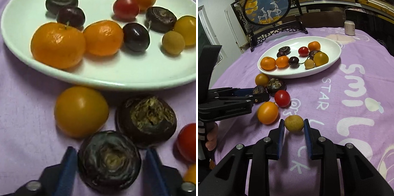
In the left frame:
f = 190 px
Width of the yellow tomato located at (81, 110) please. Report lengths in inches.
about 1.4 in
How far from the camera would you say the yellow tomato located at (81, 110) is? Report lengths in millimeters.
about 113 mm
